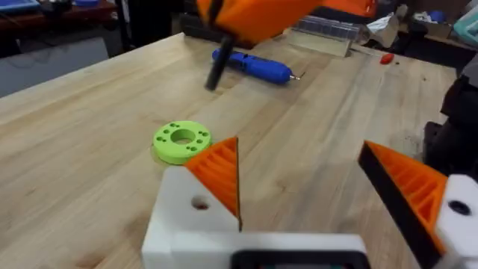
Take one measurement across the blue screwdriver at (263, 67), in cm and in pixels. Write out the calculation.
Physical size ≈ 4.7 cm
Edges: (260, 79), (267, 59)
Size in pixels = √((267 − 260)² + (79 − 59)²) = 21 px
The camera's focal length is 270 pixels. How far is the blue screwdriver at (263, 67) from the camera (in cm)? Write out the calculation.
Depth = focal length × physical size / size in pixels = 270 × 4.7 / 21 = 60.4 cm
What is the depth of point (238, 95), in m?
0.576
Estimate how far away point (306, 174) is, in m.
0.404
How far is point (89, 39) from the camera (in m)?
1.461
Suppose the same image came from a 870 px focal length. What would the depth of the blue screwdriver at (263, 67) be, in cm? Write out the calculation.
Depth = focal length × physical size / size in pixels = 870 × 4.7 / 21 = 194.7 cm
